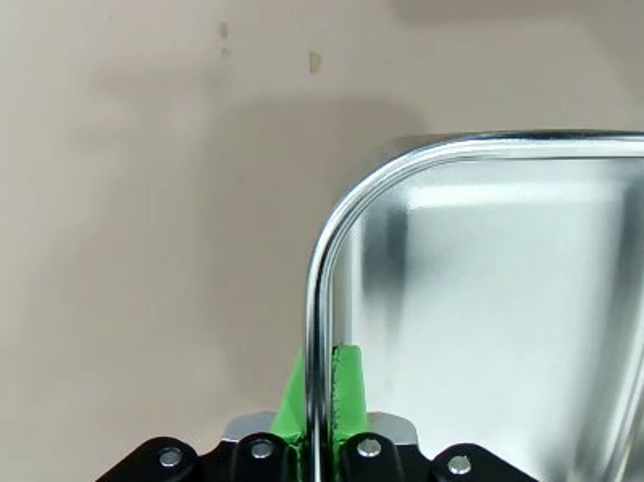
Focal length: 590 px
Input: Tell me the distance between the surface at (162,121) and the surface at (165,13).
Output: Approx. 6.7 centimetres.
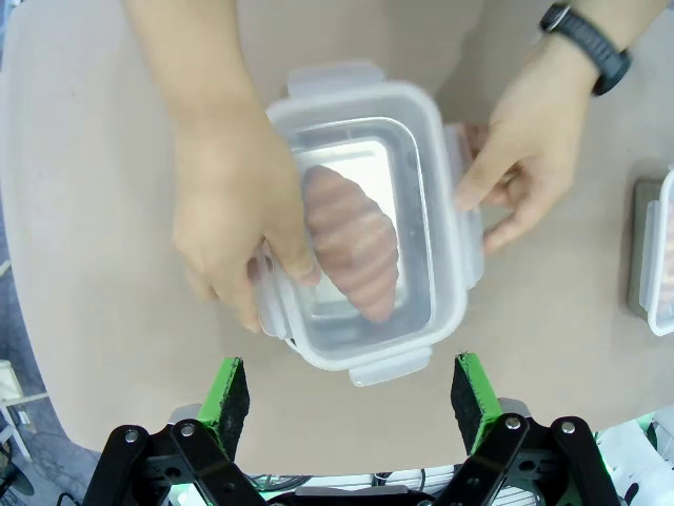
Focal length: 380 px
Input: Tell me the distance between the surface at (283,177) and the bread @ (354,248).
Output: Approx. 10.0 centimetres.
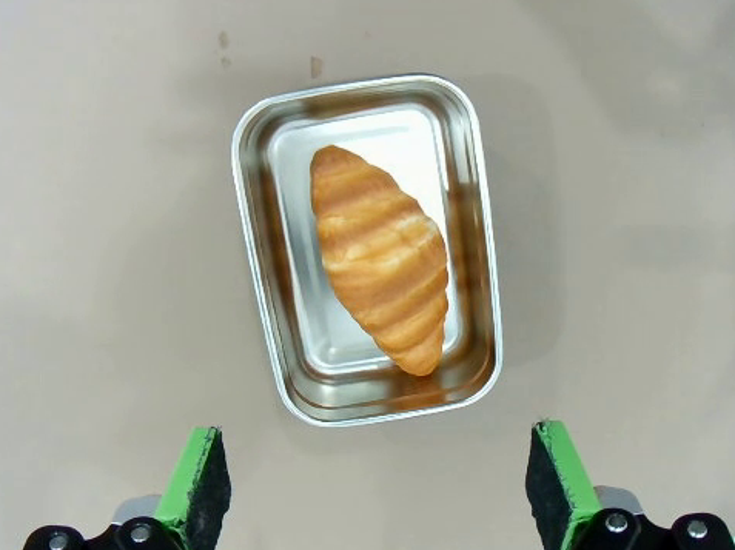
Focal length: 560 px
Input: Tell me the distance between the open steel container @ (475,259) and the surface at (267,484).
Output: Approx. 21.8 centimetres.
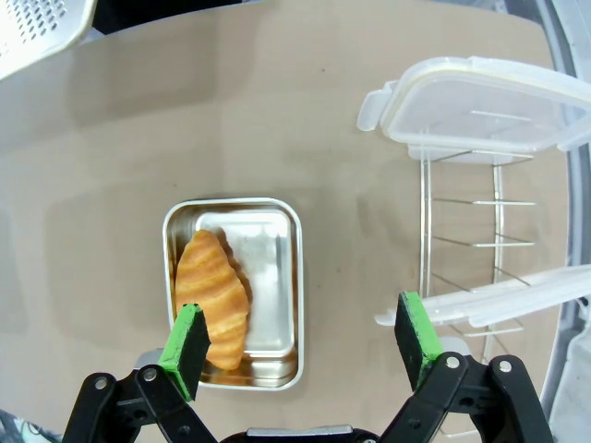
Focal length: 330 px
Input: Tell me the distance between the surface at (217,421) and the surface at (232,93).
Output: Approx. 39.1 centimetres.
